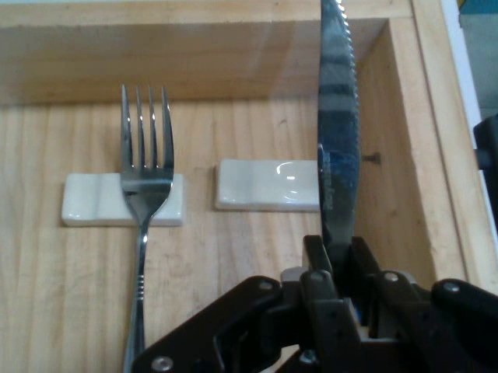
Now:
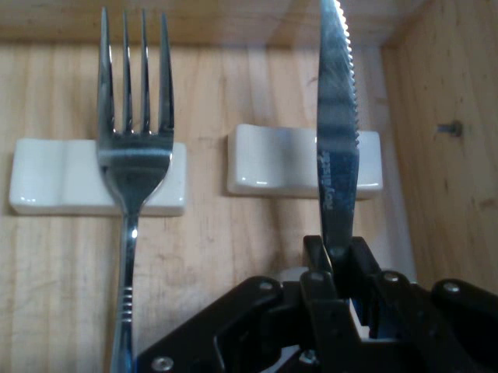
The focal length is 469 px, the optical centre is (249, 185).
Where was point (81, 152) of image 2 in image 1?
[110, 182]
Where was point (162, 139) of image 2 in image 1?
[165, 171]
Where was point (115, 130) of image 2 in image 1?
[133, 166]
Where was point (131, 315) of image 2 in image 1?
[144, 296]
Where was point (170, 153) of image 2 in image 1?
[171, 181]
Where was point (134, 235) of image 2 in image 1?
[145, 240]
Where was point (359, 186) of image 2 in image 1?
[312, 202]
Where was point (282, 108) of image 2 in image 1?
[258, 144]
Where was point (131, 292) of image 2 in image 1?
[144, 279]
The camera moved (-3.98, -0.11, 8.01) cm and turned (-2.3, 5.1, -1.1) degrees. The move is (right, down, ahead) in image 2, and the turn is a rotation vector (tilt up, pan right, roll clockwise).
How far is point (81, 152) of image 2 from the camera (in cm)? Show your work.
In image 1: (110, 182)
Lens distortion: small
Without the rotation = (110, 182) rotated by (2.3, -5.1, 1.1) degrees = (63, 160)
Disparity in x = 63 - 81 = -18 px
Pixels from centre = 63 - 249 = -186 px
Depth = (focal length * move right - pixels from centre * move ahead) / disparity = (469 * (-3.98) - (-186) * 8.01) / (-18) = (-1866.62 - (-1489.86)) / (-18) = -376.76 / (-18) = 20.9 cm
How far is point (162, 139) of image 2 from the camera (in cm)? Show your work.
In image 1: (165, 171)
Lens distortion: small
Without the rotation = (165, 171) rotated by (2.3, -5.1, 1.1) degrees = (121, 150)
Disparity in x = 121 - 162 = -41 px
Pixels from centre = 121 - 249 = -128 px
Depth = (focal length * move right - pixels from centre * move ahead) / disparity = (469 * (-3.98) - (-128) * 8.01) / (-41) = (-1866.62 - (-1025.28)) / (-41) = -841.34 / (-41) = 20.5 cm
